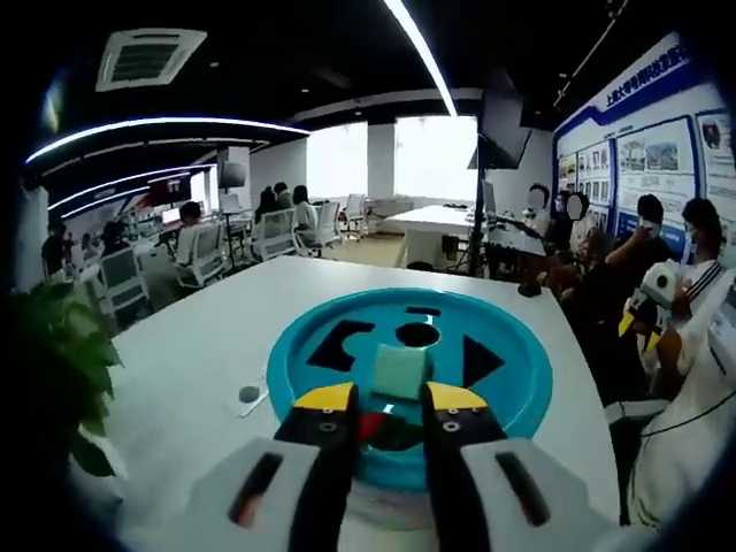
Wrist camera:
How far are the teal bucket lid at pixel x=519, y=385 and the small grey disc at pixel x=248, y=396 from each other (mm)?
about 395 mm
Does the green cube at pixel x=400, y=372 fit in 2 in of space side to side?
yes
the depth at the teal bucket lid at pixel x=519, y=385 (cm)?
about 12.3 cm
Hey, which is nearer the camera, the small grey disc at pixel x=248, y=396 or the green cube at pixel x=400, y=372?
the green cube
